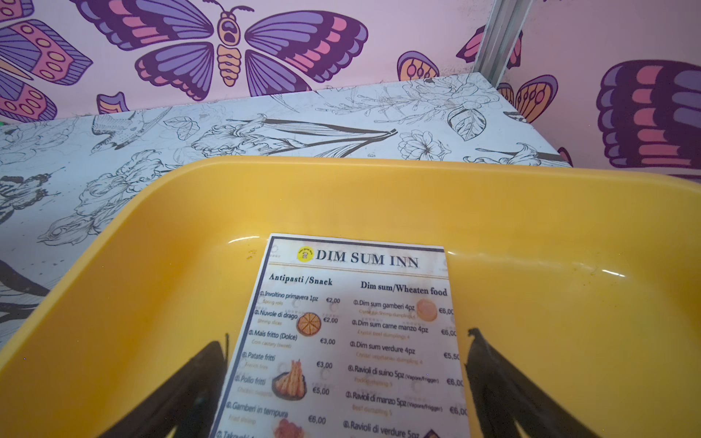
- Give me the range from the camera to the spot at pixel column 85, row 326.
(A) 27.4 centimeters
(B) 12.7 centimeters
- B
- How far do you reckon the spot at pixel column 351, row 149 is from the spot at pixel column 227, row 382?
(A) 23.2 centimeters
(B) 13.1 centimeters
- A
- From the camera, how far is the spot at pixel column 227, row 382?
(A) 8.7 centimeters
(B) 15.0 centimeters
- B
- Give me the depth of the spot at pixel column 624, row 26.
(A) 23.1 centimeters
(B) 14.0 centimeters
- A
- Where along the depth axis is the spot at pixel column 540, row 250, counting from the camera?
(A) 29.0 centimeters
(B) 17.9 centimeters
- B
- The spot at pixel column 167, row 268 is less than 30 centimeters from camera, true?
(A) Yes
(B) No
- A
